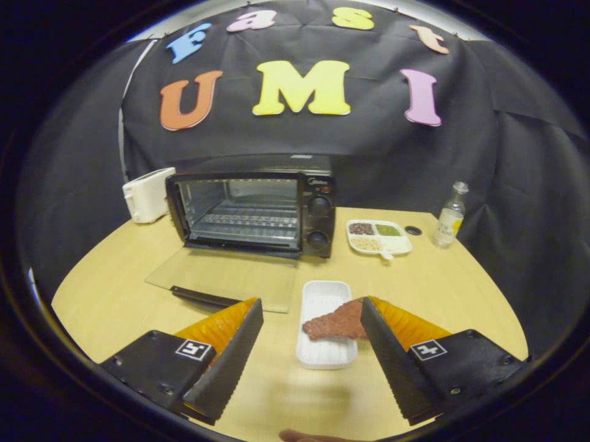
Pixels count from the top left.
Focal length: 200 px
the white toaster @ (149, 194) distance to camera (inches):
20.0
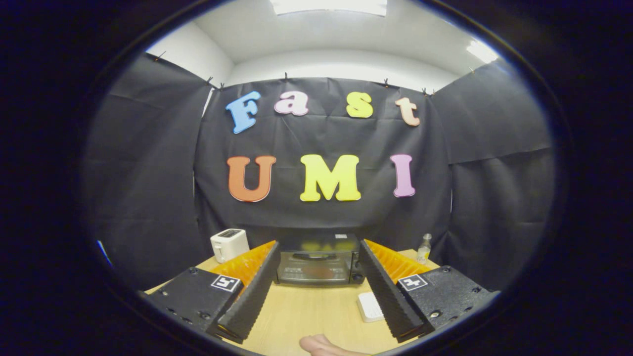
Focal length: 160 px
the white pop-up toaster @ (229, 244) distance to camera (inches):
22.3
